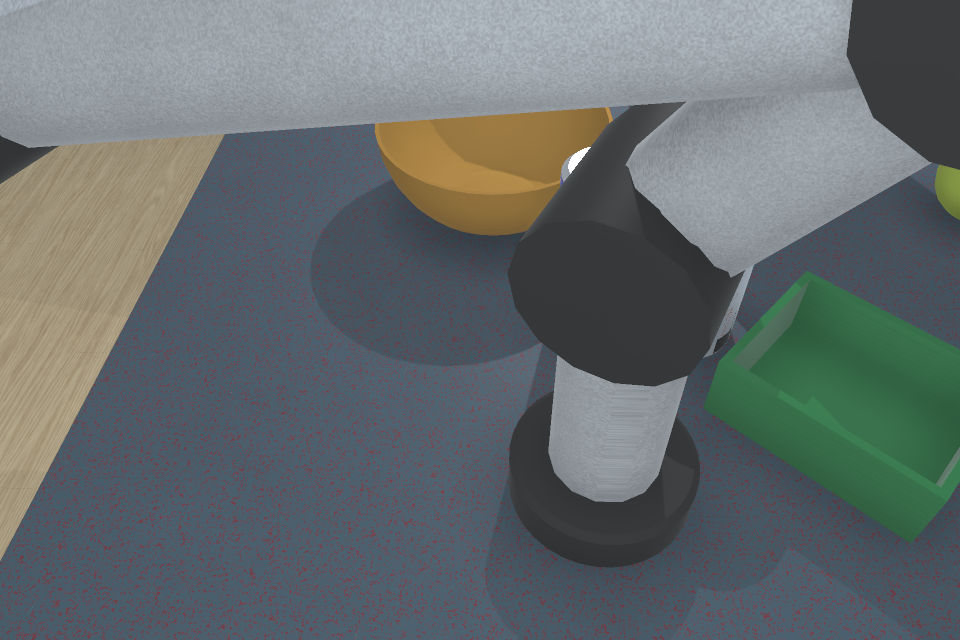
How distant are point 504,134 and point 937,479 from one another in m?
0.421

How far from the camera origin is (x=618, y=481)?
0.404m

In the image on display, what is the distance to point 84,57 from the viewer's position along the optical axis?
251mm

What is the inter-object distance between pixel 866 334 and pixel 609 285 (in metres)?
0.303

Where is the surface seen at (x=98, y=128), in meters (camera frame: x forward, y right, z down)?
(0.274, -0.135, -0.068)

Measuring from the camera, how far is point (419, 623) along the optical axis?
41.2 cm

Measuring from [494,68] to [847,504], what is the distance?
0.366m

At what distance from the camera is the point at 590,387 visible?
1.164ft

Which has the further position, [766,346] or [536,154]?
[536,154]

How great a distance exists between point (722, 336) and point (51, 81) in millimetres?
412

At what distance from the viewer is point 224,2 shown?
232 millimetres

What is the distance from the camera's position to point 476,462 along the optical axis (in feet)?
1.570

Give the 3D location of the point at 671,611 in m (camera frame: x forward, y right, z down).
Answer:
(0.414, 0.103, 0.156)

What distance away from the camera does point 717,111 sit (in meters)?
0.249

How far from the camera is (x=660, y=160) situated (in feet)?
0.888

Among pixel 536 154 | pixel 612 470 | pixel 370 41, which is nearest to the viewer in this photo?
pixel 370 41
